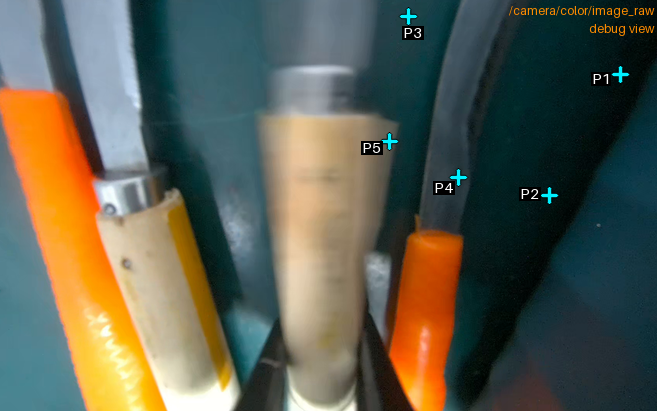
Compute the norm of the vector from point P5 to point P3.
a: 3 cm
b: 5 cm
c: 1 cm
a

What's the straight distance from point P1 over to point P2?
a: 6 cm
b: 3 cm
b

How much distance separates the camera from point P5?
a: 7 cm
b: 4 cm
a

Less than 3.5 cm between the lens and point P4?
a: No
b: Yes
a

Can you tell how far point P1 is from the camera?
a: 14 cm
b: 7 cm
b

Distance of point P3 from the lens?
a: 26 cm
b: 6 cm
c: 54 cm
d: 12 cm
b

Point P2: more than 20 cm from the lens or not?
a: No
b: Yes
a

